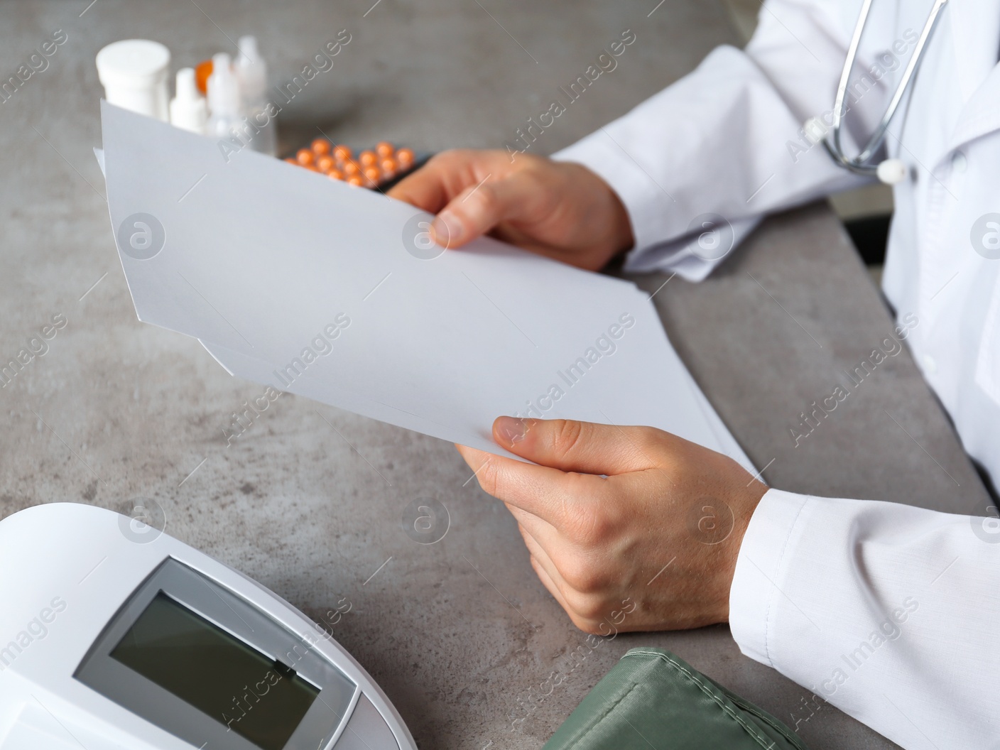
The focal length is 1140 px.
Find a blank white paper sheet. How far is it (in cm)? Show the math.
Pixel: (380, 297)
Endpoints: (107, 198), (753, 466)
Apparent size = √((753 − 107)² + (466 − 198)²) = 699 px
True size ≈ 30.5 cm
Depth = focal length × true size / apparent size = 1140 × 30.5 / 699 = 49.7 cm
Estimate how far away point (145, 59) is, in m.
0.624
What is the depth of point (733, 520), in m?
0.481
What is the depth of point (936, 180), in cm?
58.9
